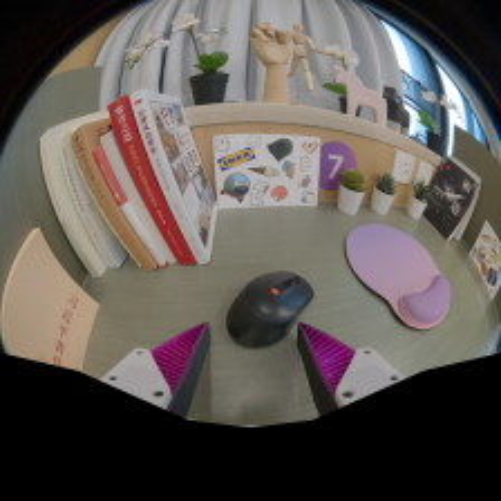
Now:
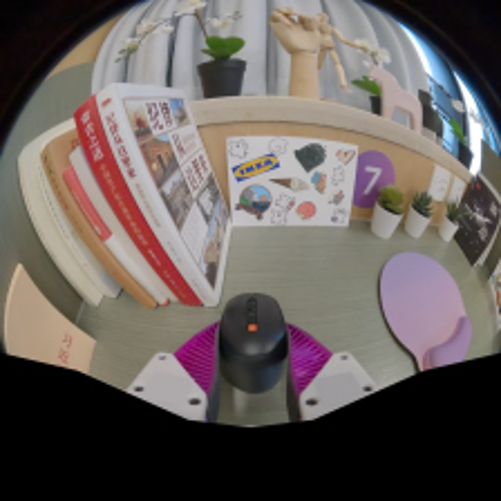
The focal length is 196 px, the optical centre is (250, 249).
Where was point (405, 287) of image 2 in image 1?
[371, 248]
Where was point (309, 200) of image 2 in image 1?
[281, 184]
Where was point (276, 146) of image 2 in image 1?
[252, 141]
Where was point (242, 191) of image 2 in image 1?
[226, 178]
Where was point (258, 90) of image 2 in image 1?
[238, 97]
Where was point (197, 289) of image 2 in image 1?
[193, 245]
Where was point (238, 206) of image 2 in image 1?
[222, 191]
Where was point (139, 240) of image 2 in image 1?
[151, 202]
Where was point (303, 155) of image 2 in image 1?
[274, 148]
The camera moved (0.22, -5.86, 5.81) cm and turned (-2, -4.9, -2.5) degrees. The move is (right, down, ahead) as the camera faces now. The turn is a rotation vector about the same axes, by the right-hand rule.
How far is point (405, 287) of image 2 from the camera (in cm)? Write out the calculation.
Same point in image 1: (371, 248)
Lens distortion: too large to triangulate
Depth by eye ≈ 21.9 cm
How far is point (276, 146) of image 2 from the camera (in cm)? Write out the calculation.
Same point in image 1: (252, 141)
Lens distortion: too large to triangulate
Depth by eye ≈ 26.0 cm
